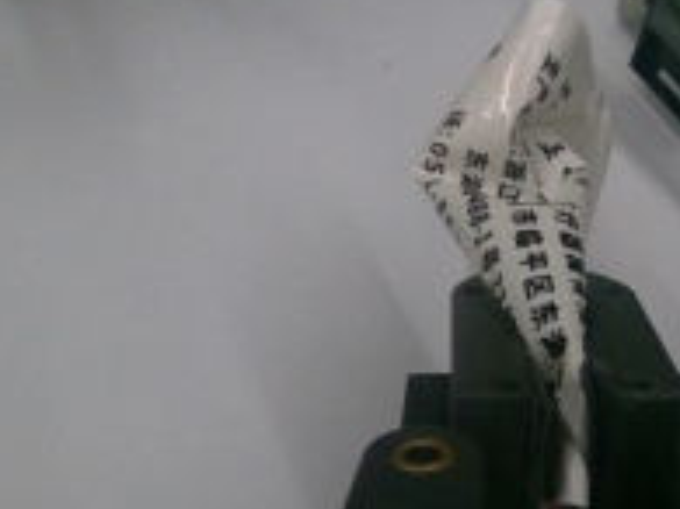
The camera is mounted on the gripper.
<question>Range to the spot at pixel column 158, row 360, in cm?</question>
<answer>It's roughly 15.9 cm from the lens.</answer>
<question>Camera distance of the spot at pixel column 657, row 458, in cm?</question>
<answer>Maybe 6.9 cm.</answer>
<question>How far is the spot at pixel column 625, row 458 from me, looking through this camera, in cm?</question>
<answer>Maybe 7.0 cm.</answer>
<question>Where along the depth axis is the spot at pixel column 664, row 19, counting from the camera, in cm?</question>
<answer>Its depth is about 16.3 cm.</answer>
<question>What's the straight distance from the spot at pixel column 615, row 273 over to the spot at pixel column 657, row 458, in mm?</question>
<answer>I'd say 94 mm.</answer>
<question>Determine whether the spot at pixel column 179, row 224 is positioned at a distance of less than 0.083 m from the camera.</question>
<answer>no</answer>
